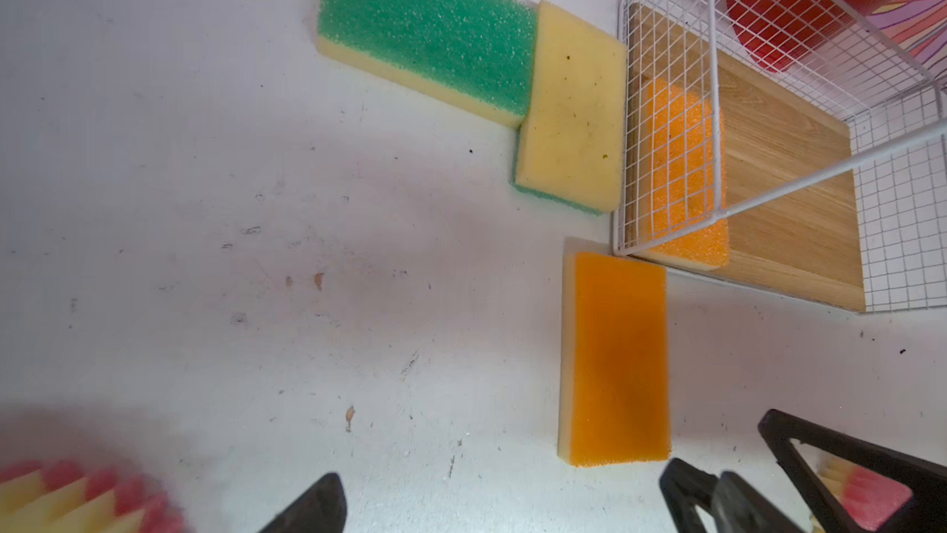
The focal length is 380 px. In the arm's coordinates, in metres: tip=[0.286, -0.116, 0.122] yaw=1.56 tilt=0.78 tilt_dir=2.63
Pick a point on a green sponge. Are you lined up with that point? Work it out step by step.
Green sponge: pixel (414, 22)
Spot straight below the gripper: (429, 430)
Error right in the picture ≈ -0.023 m
Error up in the picture ≈ 0.201 m
Picture right, in the arm's axes = (cos(yaw), sin(yaw)) = (cos(1.56), sin(1.56)) = (0.011, 1.000)
Picture up, in the arm's axes = (-sin(yaw), cos(yaw)) = (-1.000, 0.011)
Move = error right · picture right + error up · picture up = -0.023 · (0.011, 1.000) + 0.201 · (-1.000, 0.011) = (-0.201, -0.021) m
New position = tip + move = (0.286, -0.116) + (-0.201, -0.021) = (0.085, -0.137) m
Length of the move = √((-0.201)² + (-0.021)²) = 0.202 m
Lined up (within 0.02 m)? 0.202 ≥ 0.02, so no
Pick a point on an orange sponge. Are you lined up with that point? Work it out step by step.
Orange sponge: pixel (675, 115)
Spot straight below the gripper: (429, 430)
Error right in the picture ≈ 0.150 m
Error up in the picture ≈ 0.188 m
Picture right, in the arm's axes = (cos(yaw), sin(yaw)) = (cos(1.56), sin(1.56)) = (0.011, 1.000)
Picture up, in the arm's axes = (-sin(yaw), cos(yaw)) = (-1.000, 0.011)
Move = error right · picture right + error up · picture up = 0.150 · (0.011, 1.000) + 0.188 · (-1.000, 0.011) = (-0.186, 0.152) m
New position = tip + move = (0.286, -0.116) + (-0.186, 0.152) = (0.100, 0.036) m
Length of the move = √((-0.186)² + 0.152²) = 0.240 m
Lined up (within 0.02 m)? 0.240 ≥ 0.02, so no
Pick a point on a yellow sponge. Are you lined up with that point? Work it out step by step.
Yellow sponge: pixel (571, 145)
Spot straight below the gripper: (429, 430)
Error right in the picture ≈ 0.074 m
Error up in the picture ≈ 0.156 m
Picture right, in the arm's axes = (cos(yaw), sin(yaw)) = (cos(1.56), sin(1.56)) = (0.011, 1.000)
Picture up, in the arm's axes = (-sin(yaw), cos(yaw)) = (-1.000, 0.011)
Move = error right · picture right + error up · picture up = 0.074 · (0.011, 1.000) + 0.156 · (-1.000, 0.011) = (-0.155, 0.076) m
New position = tip + move = (0.286, -0.116) + (-0.155, 0.076) = (0.131, -0.040) m
Length of the move = √((-0.155)² + 0.076²) = 0.173 m
Lined up (within 0.02 m)? 0.173 ≥ 0.02, so no
